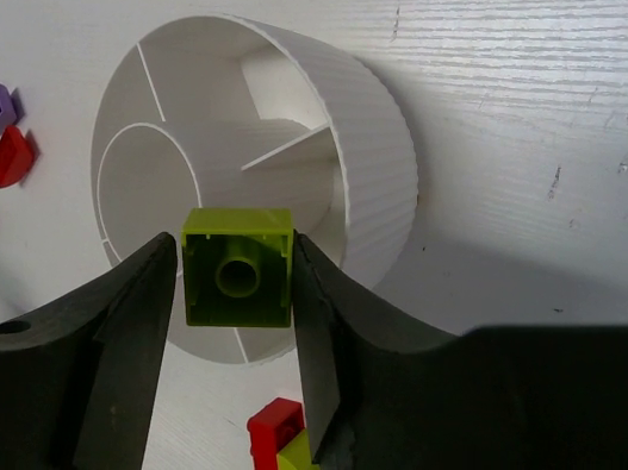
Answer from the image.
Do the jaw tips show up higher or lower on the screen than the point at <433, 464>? Higher
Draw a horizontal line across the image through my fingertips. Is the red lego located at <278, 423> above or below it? Below
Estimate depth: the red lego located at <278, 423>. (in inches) 10.9 inches
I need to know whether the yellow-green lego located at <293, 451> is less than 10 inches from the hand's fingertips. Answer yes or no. Yes
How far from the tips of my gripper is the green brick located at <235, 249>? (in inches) 0.4 inches
